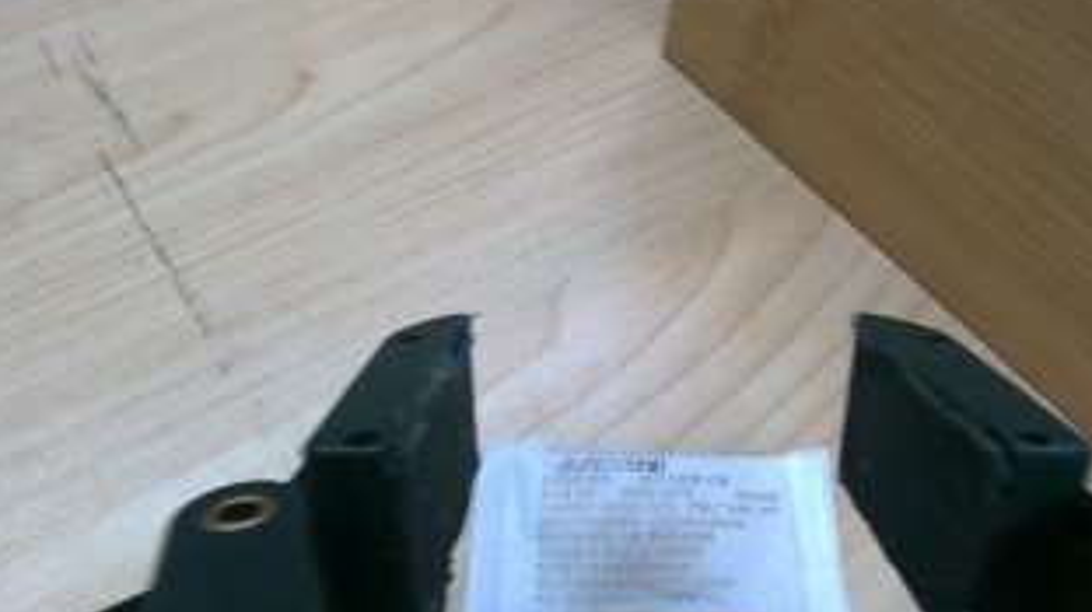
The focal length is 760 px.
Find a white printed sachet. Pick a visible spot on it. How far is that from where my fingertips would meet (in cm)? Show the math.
Where the fingertips would meet: at (681, 439), depth ≈ 11.2 cm
White printed sachet: at (652, 582), depth ≈ 13.3 cm
Ahead = object depth − fingertip depth = 13.3 − 11.2 = 2.1 cm
Right of the fingertips ≈ -0.3 cm
Down from the fingertips ≈ 2.6 cm
Straight-line distance = √(ahead² + right² + down²) = √(2.1² + (-0.3)² + 2.6²) = 3.4 cm
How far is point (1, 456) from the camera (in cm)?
13.5
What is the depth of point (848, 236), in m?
0.189
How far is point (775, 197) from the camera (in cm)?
19.3
